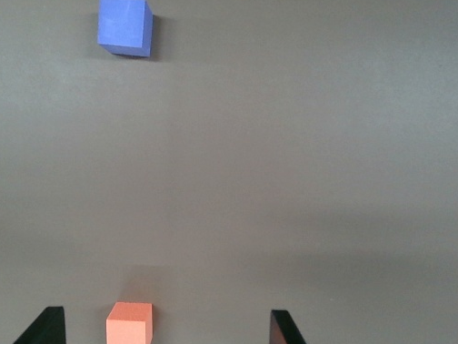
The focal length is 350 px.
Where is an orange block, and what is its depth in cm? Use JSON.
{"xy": [129, 328], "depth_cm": 53.1}
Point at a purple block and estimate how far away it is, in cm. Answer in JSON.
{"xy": [124, 25], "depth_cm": 45.2}
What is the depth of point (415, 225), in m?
0.54
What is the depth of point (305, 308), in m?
0.57
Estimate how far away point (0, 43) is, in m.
0.52
